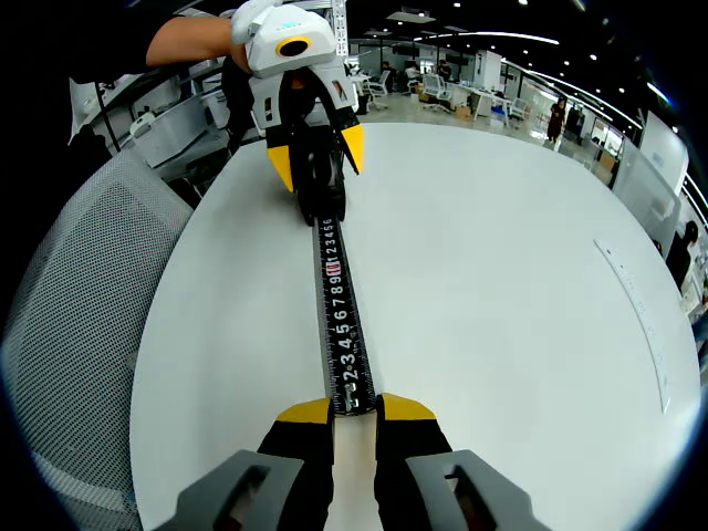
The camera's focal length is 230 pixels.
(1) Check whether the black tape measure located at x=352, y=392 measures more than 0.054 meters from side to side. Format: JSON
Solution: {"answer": false}
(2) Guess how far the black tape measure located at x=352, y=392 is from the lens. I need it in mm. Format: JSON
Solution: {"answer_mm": 109}
